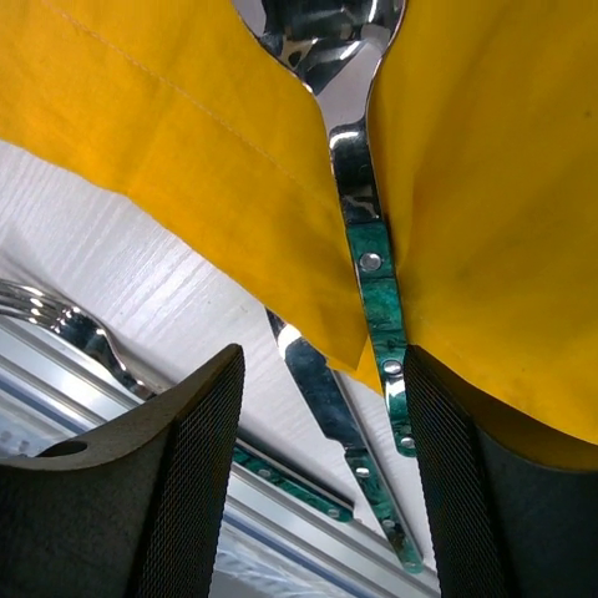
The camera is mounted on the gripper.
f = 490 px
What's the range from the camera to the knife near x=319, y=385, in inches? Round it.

8 in.

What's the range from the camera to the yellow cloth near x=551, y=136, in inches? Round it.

5 in.

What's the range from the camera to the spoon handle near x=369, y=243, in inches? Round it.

6 in.

